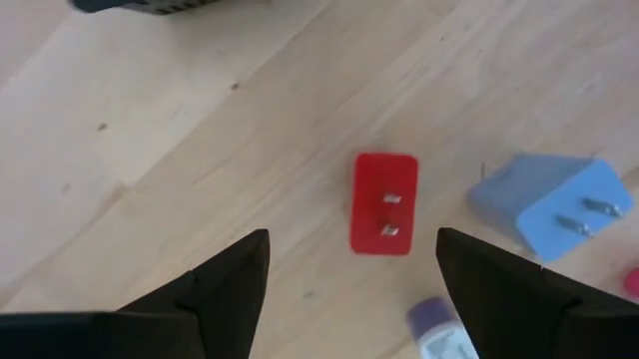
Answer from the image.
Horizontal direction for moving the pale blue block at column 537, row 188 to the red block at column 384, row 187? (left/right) Left.
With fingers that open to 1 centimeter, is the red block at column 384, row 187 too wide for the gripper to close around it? Yes.
